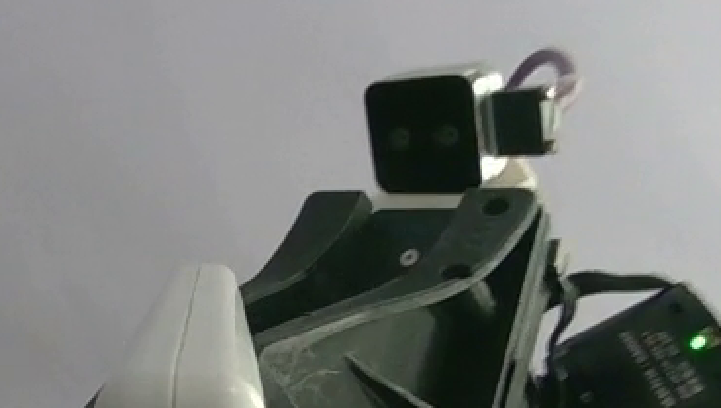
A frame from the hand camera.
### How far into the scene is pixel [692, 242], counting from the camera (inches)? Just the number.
34.9

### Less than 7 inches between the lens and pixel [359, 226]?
No

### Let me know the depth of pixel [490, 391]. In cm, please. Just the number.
23.5

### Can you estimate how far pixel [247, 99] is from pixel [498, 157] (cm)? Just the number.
50.5

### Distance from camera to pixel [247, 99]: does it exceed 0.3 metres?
Yes

